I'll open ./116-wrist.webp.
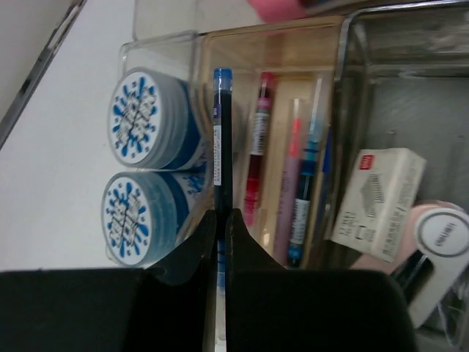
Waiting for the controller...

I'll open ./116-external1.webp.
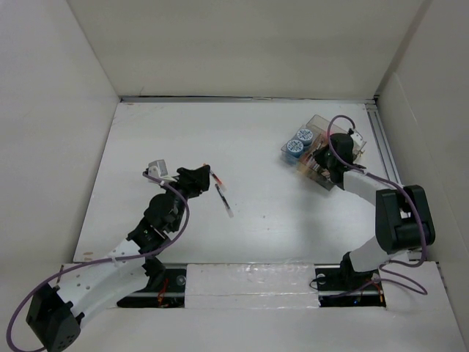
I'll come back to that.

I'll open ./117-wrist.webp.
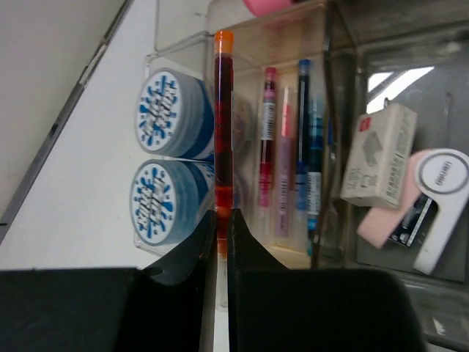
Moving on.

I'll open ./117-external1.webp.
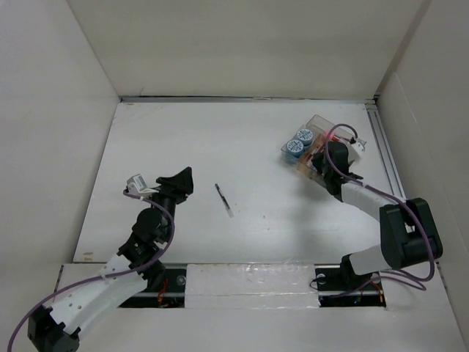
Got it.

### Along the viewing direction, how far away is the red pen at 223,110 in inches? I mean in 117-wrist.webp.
4.8

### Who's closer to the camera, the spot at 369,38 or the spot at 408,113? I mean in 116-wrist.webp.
spot at 369,38

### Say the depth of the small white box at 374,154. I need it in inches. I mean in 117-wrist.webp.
6.2

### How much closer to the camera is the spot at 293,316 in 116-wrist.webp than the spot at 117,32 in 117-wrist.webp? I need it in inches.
14.5

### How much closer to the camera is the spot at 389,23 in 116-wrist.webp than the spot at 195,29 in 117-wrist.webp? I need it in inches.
7.2

